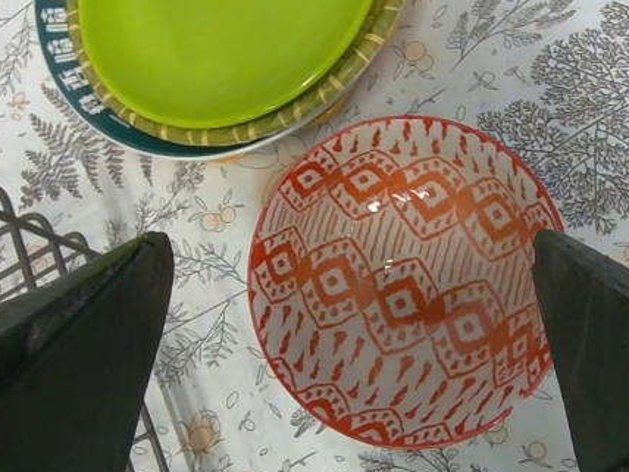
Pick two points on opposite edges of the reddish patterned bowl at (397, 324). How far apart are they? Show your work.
Real size ≈ 11.7 cm
Opposite edges: (389, 446), (416, 116)
Apparent size = √((416 - 389)² + (446 - 116)²) = 331 px
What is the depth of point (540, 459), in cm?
25.4
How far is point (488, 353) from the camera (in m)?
0.25
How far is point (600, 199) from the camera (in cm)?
26.5
